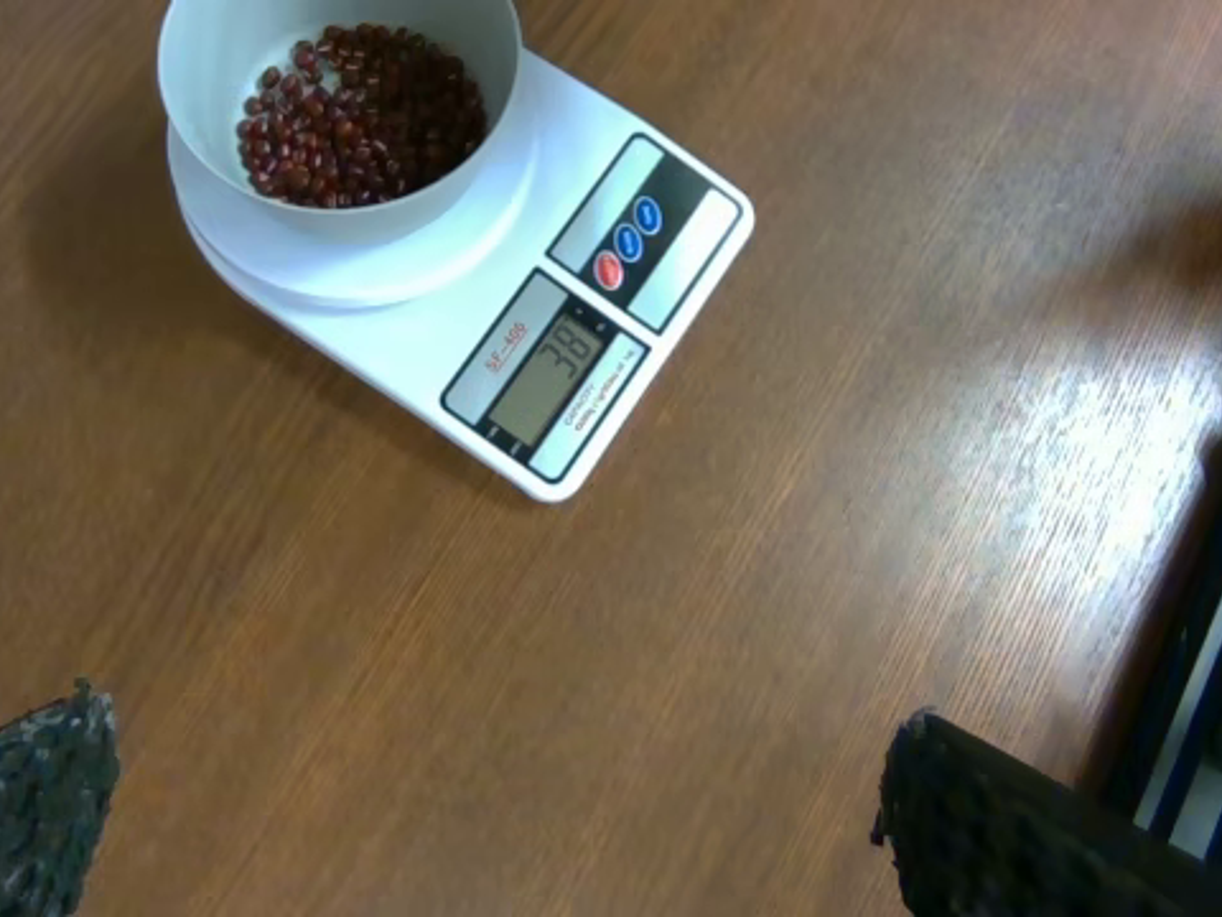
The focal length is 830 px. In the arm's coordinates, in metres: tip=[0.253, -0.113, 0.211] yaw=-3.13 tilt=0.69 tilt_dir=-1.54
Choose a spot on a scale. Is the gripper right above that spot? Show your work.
Scale: at (507, 317)
Going straight down, the gripper lands at: (519, 685)
Error right in the image ≈ -0.004 m
Error up in the image ≈ 0.138 m
Image right, in the arm's axes = (cos(yaw), sin(yaw)) = (cos(-3.13), sin(-3.13)) = (-1.000, -0.012)
Image up, in the arm's axes = (-sin(yaw), cos(yaw)) = (0.012, -1.000)
Move = error right · image right + error up · image up = -0.004 · (-1.000, -0.012) + 0.138 · (0.012, -1.000) = (0.006, -0.138) m
New position = tip + move = (0.253, -0.113) + (0.006, -0.138) = (0.259, -0.251) m
Length of the move = √(0.006² + (-0.138)²) = 0.138 m
Lined up (within 0.02 m)? 0.138 ≥ 0.02, so no
